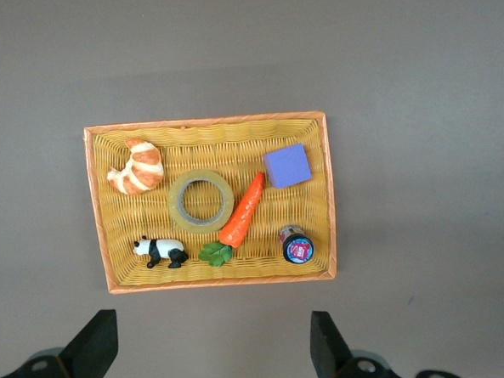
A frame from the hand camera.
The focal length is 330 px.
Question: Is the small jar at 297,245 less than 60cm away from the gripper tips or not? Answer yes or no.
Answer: Yes.

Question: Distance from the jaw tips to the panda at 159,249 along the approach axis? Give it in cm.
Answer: Approximately 41.6cm.

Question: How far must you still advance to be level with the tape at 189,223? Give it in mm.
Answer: Approx. 410mm.

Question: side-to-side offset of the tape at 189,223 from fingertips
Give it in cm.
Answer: It comes to 6.8cm left.

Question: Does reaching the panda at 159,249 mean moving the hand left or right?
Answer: The panda at 159,249? left.

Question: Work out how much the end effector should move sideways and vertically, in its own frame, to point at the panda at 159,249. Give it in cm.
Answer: Shift 12.4cm left and 5.0cm down.

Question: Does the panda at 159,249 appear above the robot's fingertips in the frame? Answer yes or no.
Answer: Yes.

